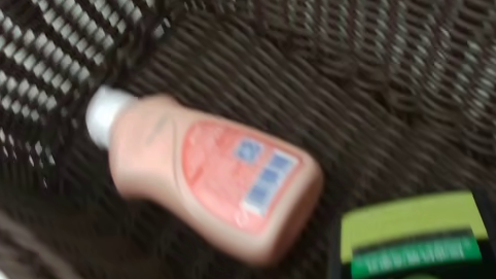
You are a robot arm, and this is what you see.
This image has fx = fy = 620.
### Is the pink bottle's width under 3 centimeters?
No

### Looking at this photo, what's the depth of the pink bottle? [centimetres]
About 25.2 centimeters

